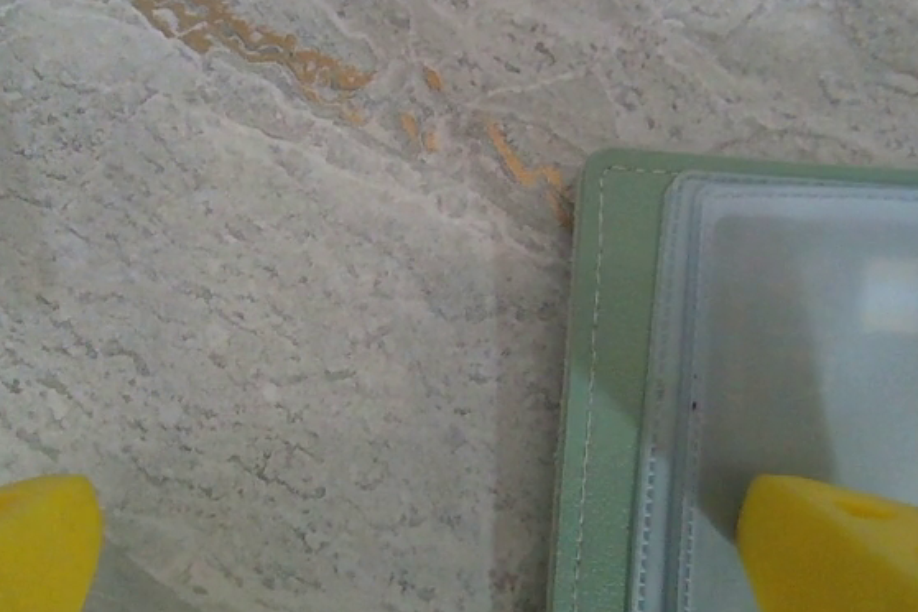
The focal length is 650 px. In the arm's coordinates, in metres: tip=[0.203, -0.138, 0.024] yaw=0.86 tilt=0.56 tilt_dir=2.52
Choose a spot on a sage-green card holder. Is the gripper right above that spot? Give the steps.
Sage-green card holder: at (685, 236)
Spot straight below the gripper: (422, 492)
Offset right in the picture ≈ 0.041 m
Offset up in the picture ≈ 0.041 m
Picture right, in the arm's axes = (cos(yaw), sin(yaw)) = (cos(0.86), sin(0.86)) = (0.652, 0.758)
Picture up, in the arm's axes = (-sin(yaw), cos(yaw)) = (-0.758, 0.652)
Move = offset right × picture right + offset up × picture up = 0.041 × (0.652, 0.758) + 0.041 × (-0.758, 0.652) = (-0.004, 0.058) m
New position = tip + move = (0.203, -0.138) + (-0.004, 0.058) = (0.199, -0.080) m
Length of the move = √((-0.004)² + 0.058²) = 0.058 m
Lined up (within 0.02 m)? 0.058 ≥ 0.02, so no
